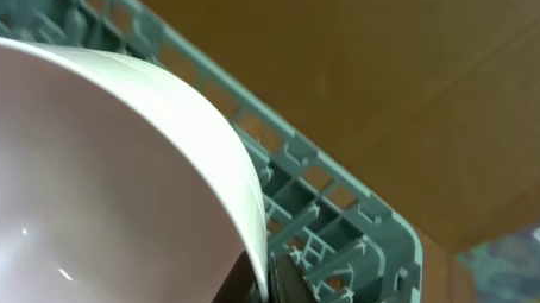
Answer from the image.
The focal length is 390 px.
Q1. Depth to the spot at pixel (459, 202), please. Answer in inches. Digits only.
A1. 20.6

Q2. Depth to the spot at pixel (244, 52), please. Answer in inches. Digits only.
A2. 20.5

Q3. Depth to the spot at pixel (0, 16), please. Answer in inches. Digits only.
A3. 13.8

Q4. Depth to the spot at pixel (414, 267), please. Answer in inches. Digits only.
A4. 14.0

